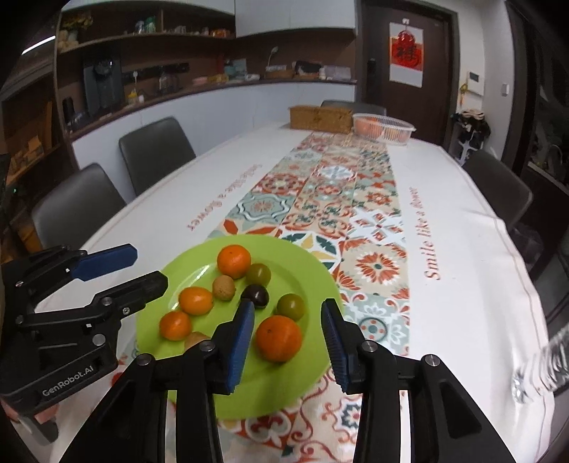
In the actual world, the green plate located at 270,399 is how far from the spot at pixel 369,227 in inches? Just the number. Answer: 10.9
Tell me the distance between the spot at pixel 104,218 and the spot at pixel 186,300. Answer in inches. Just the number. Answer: 28.0
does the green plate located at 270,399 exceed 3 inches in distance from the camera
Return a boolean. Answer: true
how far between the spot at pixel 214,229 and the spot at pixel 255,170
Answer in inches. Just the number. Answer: 9.3
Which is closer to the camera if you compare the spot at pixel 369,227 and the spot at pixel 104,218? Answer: spot at pixel 369,227
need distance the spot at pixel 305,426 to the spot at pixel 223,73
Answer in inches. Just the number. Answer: 97.8
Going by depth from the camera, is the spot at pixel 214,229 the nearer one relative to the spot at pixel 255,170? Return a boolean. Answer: true
